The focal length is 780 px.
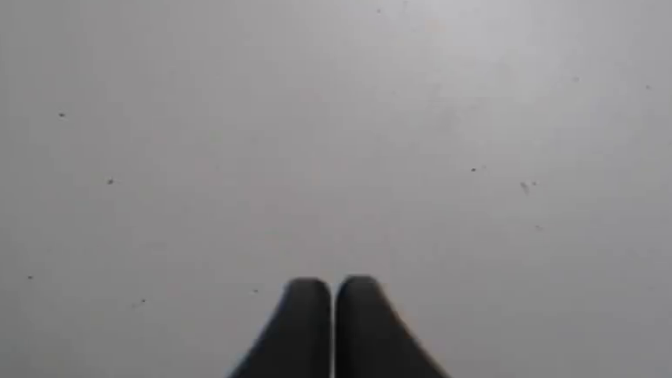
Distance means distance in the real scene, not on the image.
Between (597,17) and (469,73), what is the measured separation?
41 millimetres

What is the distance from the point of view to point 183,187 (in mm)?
217

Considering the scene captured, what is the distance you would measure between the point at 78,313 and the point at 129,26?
80mm

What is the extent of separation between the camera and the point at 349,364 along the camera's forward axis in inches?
3.64

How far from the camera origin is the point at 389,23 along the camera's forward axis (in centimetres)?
22.1

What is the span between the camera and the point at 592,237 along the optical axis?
0.740 ft

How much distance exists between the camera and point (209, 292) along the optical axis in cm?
21.8

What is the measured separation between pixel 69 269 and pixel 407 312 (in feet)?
0.308

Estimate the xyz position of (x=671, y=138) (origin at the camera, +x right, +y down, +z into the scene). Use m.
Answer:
(0.096, -0.015, 0.227)

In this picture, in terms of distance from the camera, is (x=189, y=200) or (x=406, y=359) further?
(x=189, y=200)

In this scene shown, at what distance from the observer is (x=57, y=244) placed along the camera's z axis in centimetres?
21.4

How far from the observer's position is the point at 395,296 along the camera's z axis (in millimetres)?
221

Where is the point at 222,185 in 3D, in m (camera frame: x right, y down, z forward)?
(-0.032, -0.001, 0.218)

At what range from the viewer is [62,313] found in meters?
0.215

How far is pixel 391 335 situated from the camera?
0.097 m

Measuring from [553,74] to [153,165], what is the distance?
11.6 cm

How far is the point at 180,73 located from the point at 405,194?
71 millimetres

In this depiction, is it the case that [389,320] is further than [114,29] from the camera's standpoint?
No

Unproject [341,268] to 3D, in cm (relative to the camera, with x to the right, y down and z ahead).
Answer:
(0.2, 2.2, 22.0)

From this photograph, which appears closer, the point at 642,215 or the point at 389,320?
the point at 389,320

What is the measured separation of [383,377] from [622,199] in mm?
160
